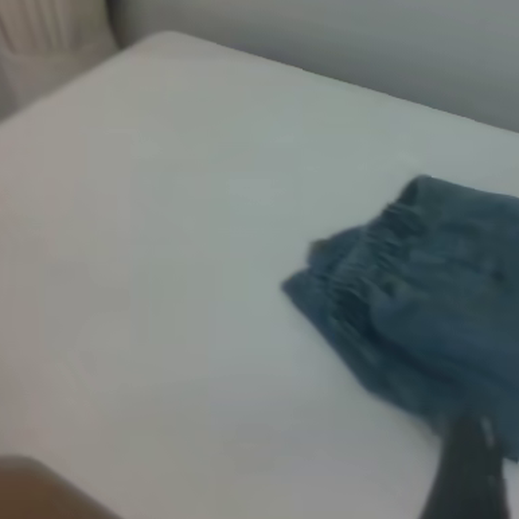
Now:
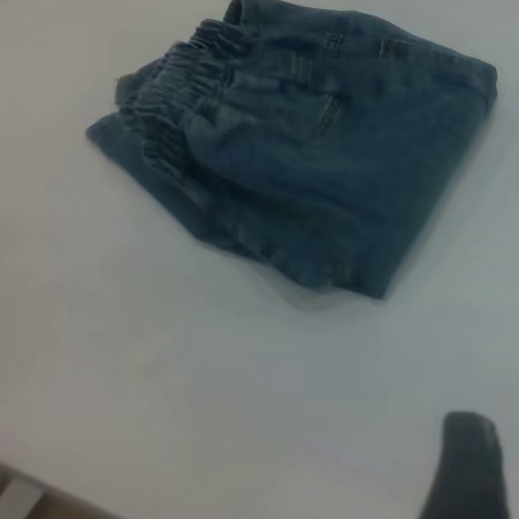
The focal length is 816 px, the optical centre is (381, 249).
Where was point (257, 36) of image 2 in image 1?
[431, 220]
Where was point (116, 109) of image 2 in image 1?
[306, 266]
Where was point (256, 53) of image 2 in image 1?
[429, 234]
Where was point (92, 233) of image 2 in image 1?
[280, 373]
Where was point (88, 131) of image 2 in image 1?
[282, 283]
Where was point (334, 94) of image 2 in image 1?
[492, 273]
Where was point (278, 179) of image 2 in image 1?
[442, 350]
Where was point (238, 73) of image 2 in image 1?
[413, 251]
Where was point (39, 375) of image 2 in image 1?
[232, 495]
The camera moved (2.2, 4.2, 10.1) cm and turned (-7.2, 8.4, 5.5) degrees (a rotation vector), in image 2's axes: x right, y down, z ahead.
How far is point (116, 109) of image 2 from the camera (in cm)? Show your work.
Same point in image 1: (306, 266)
Lens distortion: small
With the camera's turn undone = (306, 266) rotated by (7.2, -8.4, -5.5) degrees = (179, 175)
Parallax in y = 175 - 109 = 66 px
Pixels from centre = 175 - 249 = -74 px
Depth = (focal length * move down - pixels from centre * move ahead) / parallax = (816 * 4.2 - (-74) * 10.1) / 66 = (3427.2 - (-747.4)) / 66 = 4174.6 / 66 = 63.3 cm
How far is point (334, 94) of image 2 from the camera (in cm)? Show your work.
Same point in image 1: (492, 273)
Lens distortion: small
With the camera's turn undone = (492, 273) rotated by (7.2, -8.4, -5.5) degrees = (369, 165)
Parallax in y = 165 - 94 = 71 px
Pixels from centre = 165 - 249 = -84 px
Depth = (focal length * move down - pixels from centre * move ahead) / parallax = (816 * 4.2 - (-84) * 10.1) / 71 = (3427.2 - (-848.4)) / 71 = 4275.6 / 71 = 60.2 cm
